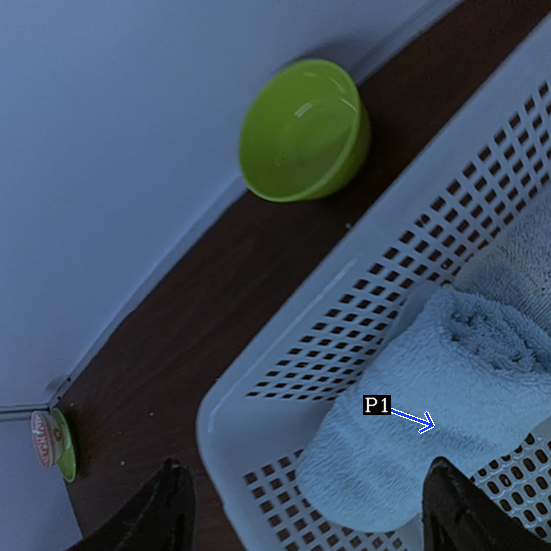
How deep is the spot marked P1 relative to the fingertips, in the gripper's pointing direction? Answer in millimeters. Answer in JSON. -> {"value_mm": 59}
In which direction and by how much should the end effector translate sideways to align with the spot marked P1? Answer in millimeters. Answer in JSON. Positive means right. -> {"right_mm": 59}
